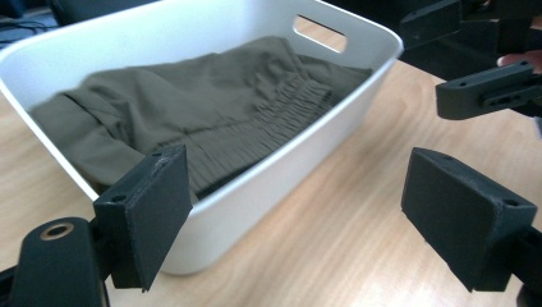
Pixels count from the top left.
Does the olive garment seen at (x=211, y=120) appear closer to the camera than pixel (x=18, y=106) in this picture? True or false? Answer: False.
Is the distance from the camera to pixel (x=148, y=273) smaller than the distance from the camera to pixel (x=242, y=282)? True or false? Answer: True.
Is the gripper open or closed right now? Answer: The gripper is open, with a wide gap between its black fingers.
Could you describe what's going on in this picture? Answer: A white bin with a cut-out handle sits on a light wood-look surface, with a dark olive-grey piece of fabric lying inside it. Black gripper parts reach in from the lower left and the right side of the view. The background at the top is mostly dark.
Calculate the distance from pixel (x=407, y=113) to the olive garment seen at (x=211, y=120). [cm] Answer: 23.7 cm.
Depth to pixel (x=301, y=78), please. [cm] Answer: 28.5 cm.
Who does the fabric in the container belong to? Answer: I can't tell who owns it from a photo.
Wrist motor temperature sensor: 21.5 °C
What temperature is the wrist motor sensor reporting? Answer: The wrist motor sensor reports 21.5 °C.
